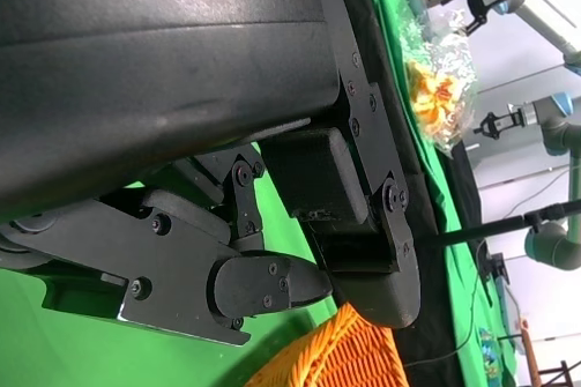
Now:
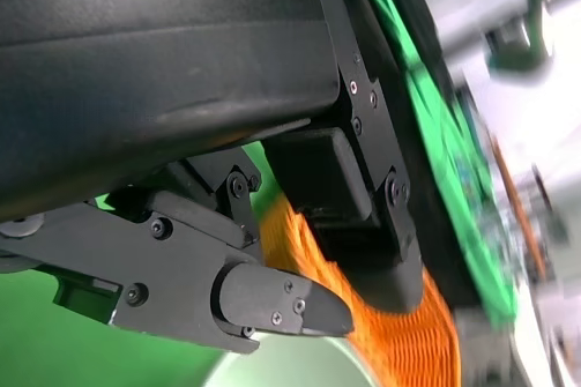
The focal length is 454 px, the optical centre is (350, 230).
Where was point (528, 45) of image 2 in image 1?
[568, 237]
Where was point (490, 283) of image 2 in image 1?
out of view
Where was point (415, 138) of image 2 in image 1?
[444, 303]
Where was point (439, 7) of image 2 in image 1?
[487, 186]
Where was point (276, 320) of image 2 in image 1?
moved
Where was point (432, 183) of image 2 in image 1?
[454, 353]
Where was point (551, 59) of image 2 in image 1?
out of view
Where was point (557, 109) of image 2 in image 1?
out of view
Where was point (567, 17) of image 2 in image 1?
out of view
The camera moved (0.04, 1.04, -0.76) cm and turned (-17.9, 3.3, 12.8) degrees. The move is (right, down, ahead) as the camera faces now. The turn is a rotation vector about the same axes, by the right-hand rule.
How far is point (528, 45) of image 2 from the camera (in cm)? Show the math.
In image 1: (568, 237)
Lens distortion: small
With the camera's turn undone = (568, 237) rotated by (17.9, -3.3, -12.8) degrees = (529, 45)
Disparity in x = 529 − 528 = 1 px, too small to triangulate
Estimated depth ≈ 140.9 cm
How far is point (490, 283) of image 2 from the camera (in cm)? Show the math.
In image 1: out of view, so can't triangulate
Estimated depth ≈ 106.3 cm
